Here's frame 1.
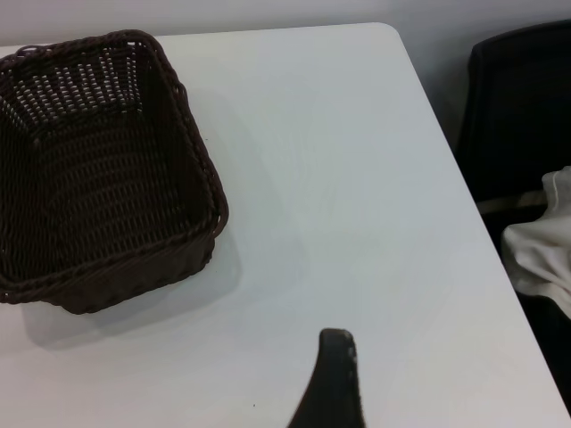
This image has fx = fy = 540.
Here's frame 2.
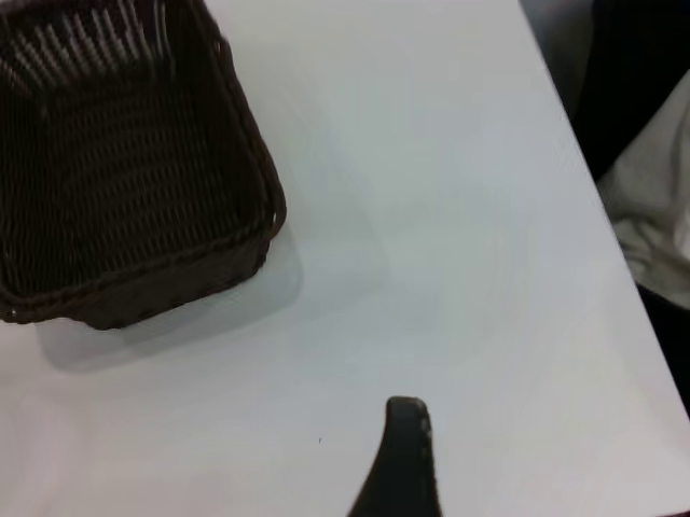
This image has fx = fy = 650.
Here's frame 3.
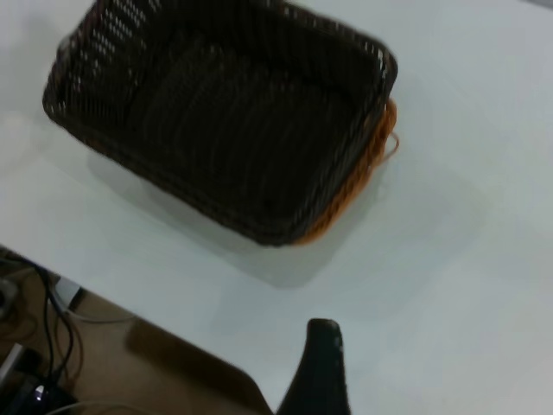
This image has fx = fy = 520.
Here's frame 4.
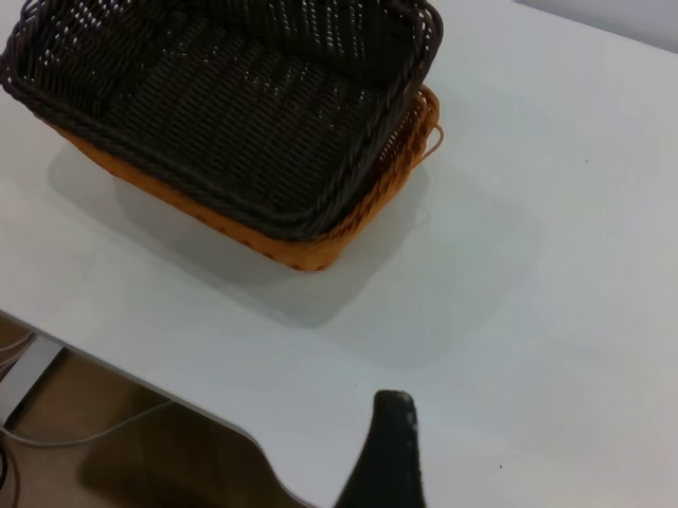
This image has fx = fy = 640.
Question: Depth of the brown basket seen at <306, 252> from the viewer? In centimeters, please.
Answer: Around 46.6 centimetres

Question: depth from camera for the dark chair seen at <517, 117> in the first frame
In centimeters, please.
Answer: Around 88.5 centimetres

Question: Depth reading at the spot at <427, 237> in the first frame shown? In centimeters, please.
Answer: Around 56.8 centimetres

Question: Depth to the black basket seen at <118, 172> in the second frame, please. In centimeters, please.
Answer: Around 56.4 centimetres

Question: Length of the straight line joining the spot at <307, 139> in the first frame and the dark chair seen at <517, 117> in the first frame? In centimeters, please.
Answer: Around 43.6 centimetres

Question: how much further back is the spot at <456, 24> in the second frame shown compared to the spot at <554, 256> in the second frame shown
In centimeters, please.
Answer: Around 12.1 centimetres

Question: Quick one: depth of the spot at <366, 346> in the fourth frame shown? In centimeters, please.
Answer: Around 51.5 centimetres

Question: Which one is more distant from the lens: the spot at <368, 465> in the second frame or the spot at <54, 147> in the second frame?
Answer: The spot at <54, 147> in the second frame

